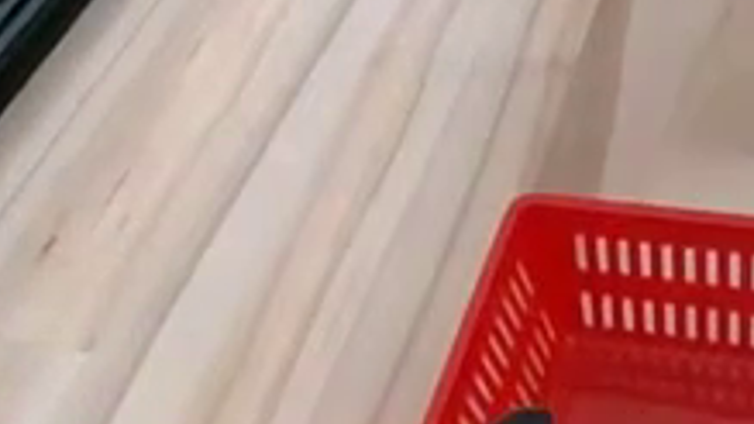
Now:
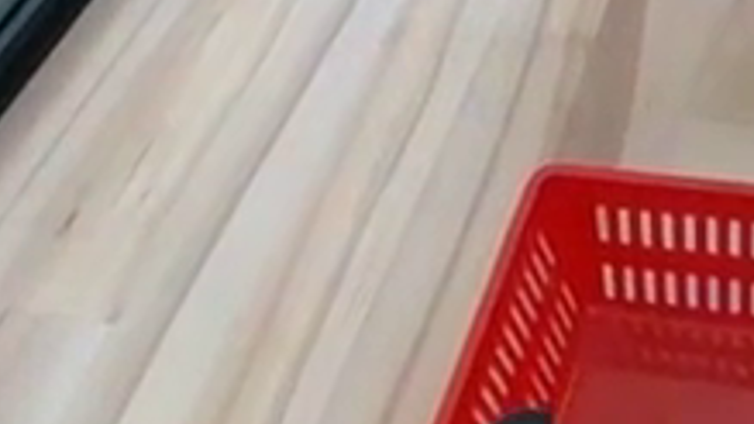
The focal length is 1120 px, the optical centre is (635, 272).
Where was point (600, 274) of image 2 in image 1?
[579, 302]
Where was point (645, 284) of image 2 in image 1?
[623, 312]
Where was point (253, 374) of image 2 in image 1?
[230, 401]
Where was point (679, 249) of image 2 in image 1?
[657, 278]
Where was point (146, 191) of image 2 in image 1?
[125, 217]
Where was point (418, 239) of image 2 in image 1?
[397, 266]
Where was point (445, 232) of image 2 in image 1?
[425, 260]
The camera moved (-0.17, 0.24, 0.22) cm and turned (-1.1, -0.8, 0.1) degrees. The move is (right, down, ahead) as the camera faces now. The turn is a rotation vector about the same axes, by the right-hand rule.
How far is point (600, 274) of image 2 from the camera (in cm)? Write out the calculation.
Match in image 1: (579, 302)
Lens distortion: small
With the camera's turn undone = (579, 302) rotated by (1.1, 0.8, -0.1) degrees = (595, 281)
Disparity in y = 281 - 274 = 7 px, too small to triangulate
Depth ~ 37.0 cm
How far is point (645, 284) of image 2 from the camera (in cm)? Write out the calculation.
Match in image 1: (623, 312)
Lens distortion: small
With the camera's turn undone = (623, 312) rotated by (1.1, 0.8, -0.1) degrees = (639, 290)
Disparity in x = 639 - 645 = -6 px, too small to triangulate
Depth ~ 37.0 cm
